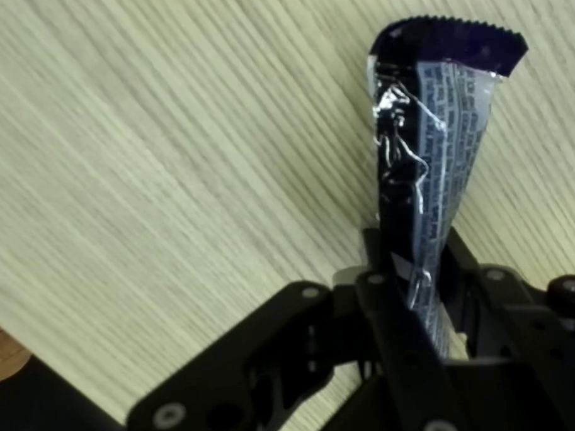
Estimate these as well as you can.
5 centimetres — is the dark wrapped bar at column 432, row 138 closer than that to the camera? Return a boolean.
False
